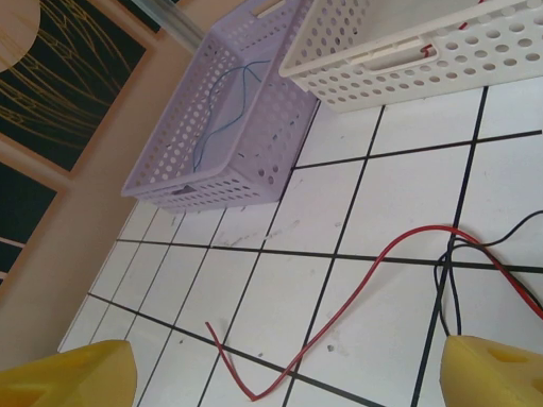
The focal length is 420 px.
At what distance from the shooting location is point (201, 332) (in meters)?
0.430

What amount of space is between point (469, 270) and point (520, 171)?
0.075 meters

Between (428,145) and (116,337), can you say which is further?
(116,337)

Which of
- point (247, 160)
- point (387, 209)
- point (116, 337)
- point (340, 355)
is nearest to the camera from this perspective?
point (340, 355)

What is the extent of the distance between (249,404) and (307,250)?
0.451 feet

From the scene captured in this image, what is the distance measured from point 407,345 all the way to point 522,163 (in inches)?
5.65

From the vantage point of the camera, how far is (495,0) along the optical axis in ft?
0.820

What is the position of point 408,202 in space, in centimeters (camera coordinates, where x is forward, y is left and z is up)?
(32.7, -10.8, 0.1)

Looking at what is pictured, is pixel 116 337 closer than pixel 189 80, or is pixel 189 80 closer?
pixel 116 337

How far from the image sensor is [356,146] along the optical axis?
408 mm

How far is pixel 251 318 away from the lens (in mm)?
387

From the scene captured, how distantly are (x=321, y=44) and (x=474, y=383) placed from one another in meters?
0.425

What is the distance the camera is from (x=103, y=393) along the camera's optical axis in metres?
0.080

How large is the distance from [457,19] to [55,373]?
11.58 inches

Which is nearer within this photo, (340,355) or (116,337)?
(340,355)

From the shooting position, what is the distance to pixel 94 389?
7.6cm

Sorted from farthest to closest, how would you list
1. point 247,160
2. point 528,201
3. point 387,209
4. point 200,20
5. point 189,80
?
1. point 200,20
2. point 189,80
3. point 247,160
4. point 387,209
5. point 528,201

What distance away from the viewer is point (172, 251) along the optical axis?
56.6 centimetres

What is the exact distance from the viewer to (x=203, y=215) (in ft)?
1.824

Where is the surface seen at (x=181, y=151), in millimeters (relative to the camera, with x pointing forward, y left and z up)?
(641, 137, 79)

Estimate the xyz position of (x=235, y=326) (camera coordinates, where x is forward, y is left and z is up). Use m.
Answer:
(0.397, 0.034, -0.117)

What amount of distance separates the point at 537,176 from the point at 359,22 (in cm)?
30.2

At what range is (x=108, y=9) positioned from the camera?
32.81 inches
